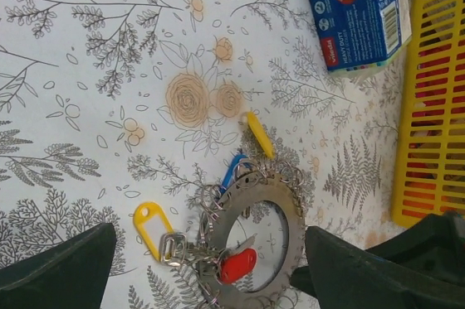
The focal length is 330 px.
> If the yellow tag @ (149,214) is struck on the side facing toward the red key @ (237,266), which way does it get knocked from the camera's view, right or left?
left
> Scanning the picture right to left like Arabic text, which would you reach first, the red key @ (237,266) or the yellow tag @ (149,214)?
the red key
